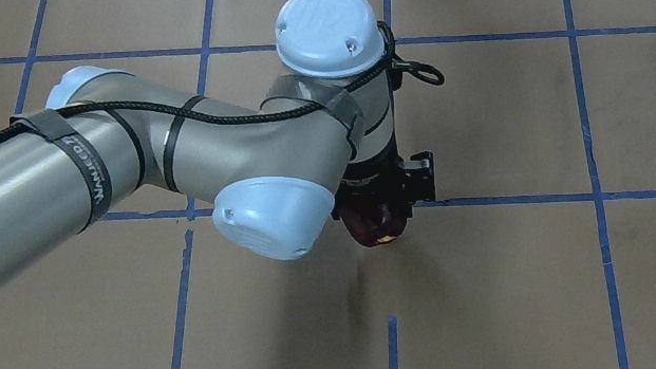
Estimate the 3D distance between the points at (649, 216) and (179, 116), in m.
0.58
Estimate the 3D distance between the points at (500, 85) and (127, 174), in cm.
57.0
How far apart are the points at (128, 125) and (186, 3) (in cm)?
58.2
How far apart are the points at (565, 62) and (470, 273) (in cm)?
31.5
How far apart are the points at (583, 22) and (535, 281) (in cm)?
37.3
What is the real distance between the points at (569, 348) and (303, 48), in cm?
46.5
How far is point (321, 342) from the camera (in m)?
0.82
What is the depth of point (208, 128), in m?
0.52
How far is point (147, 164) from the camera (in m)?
0.53
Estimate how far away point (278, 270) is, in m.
0.86
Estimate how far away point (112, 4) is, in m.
1.04
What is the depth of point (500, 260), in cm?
84.5
